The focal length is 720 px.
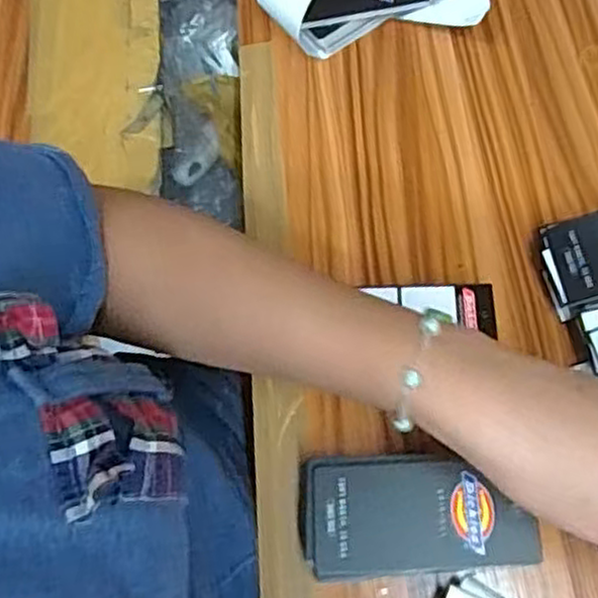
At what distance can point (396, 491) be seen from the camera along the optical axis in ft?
1.216

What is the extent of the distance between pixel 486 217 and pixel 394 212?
2.39 inches

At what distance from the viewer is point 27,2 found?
1.843 ft

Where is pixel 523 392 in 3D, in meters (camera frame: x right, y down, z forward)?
(0.091, 0.036, 0.289)

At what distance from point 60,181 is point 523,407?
21.8cm

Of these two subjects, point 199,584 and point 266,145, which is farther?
point 266,145

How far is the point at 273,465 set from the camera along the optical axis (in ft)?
1.387

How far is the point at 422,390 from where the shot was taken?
0.293m

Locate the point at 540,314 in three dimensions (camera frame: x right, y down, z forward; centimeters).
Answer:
(14.8, 0.8, 43.4)

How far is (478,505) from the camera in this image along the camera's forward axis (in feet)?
1.190

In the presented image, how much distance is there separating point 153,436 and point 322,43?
0.345 metres

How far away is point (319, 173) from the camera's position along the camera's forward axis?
497mm

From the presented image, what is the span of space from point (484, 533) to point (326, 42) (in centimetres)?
34.6

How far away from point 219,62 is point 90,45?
0.484ft

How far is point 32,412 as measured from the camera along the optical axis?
0.760ft

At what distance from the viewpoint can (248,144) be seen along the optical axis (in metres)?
0.507

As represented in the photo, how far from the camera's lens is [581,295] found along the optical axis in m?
0.406

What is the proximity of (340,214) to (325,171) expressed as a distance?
3.7cm

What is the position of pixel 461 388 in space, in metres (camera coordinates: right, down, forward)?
(0.065, 0.034, 0.289)

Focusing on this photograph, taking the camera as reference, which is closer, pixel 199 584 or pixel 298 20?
pixel 199 584
